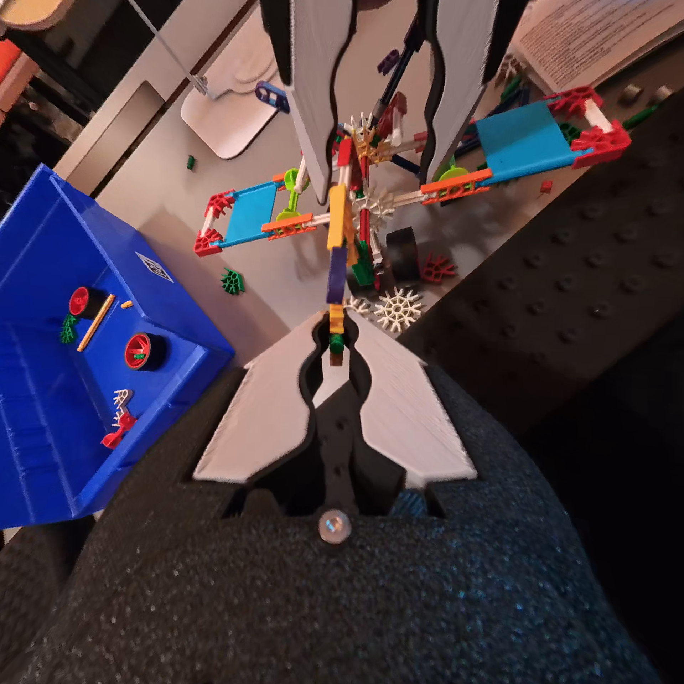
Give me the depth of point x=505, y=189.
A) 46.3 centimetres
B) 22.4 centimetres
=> B
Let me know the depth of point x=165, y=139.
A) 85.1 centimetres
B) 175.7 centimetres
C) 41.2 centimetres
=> C
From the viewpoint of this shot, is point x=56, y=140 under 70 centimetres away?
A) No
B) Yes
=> A
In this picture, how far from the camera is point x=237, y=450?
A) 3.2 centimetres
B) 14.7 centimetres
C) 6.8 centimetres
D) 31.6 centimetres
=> C
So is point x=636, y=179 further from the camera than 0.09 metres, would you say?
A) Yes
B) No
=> A
